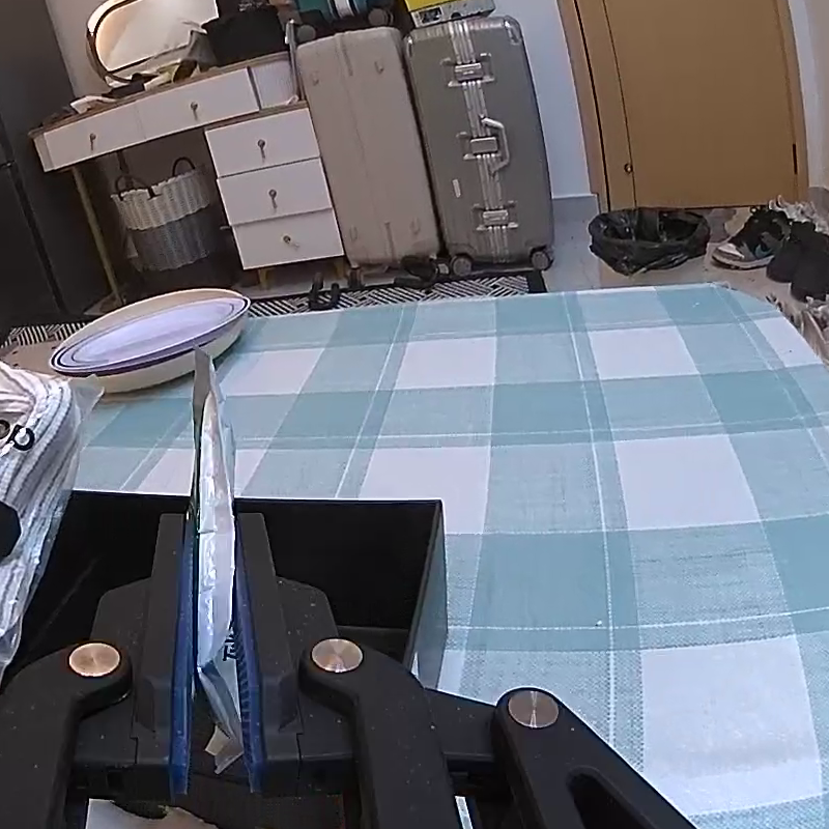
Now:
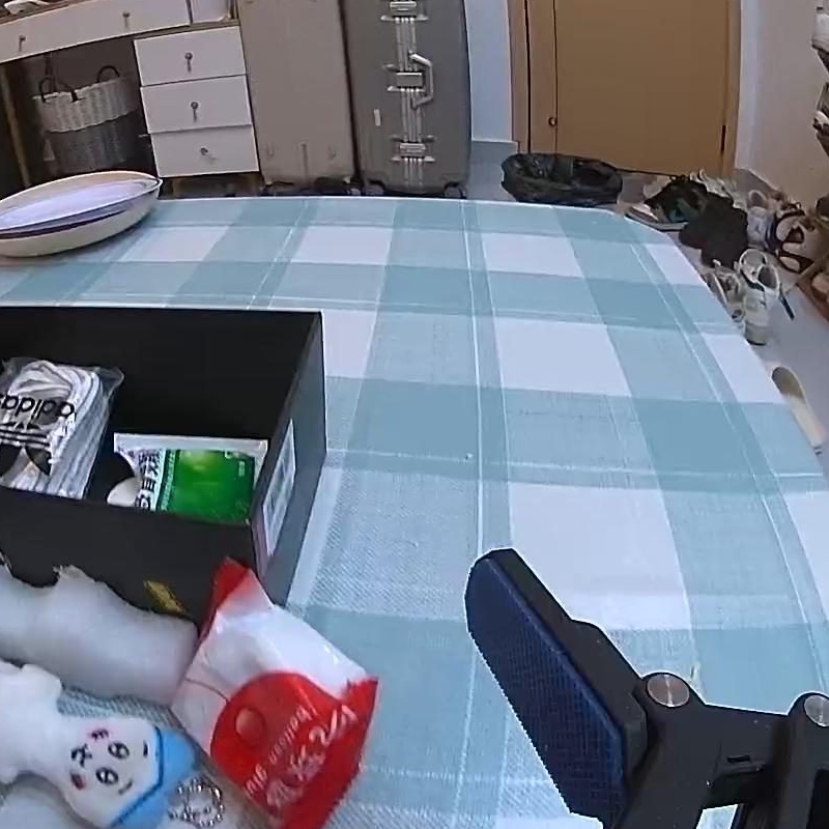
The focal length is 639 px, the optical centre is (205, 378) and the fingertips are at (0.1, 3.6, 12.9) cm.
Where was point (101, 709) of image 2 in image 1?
out of view
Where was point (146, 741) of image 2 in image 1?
out of view
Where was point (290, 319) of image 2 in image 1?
[412, 510]
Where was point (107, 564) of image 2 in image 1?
[224, 811]
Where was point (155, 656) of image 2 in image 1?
out of view
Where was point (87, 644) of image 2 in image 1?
out of view
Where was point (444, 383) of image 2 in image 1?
[567, 532]
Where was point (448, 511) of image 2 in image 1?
[578, 692]
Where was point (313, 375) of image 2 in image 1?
[437, 564]
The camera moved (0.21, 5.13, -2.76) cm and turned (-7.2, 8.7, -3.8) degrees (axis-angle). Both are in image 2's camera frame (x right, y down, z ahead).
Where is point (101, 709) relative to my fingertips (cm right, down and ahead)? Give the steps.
Same point in image 1: out of view, so can't triangulate
Estimated depth ~ 21.4 cm
Right of the camera ~ -3.9 cm
Down from the camera ~ 12.4 cm
Offset = (right, down, depth) - fingertips = (-3.9, 12.4, 21.4) - (0.1, 3.6, 12.9) = (-4.0, 8.8, 8.5) cm
If I closed now, would that point be between the fingertips? no
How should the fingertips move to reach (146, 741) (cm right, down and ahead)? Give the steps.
Same point in image 1: out of view, so can't triangulate
Estimated depth ~ 17.8 cm
Right of the camera ~ -1.9 cm
Down from the camera ~ 11.5 cm
Offset = (right, down, depth) - fingertips = (-1.9, 11.5, 17.8) - (0.1, 3.6, 12.9) = (-2.0, 7.9, 4.9) cm
If I closed now, would that point be between the fingertips? no
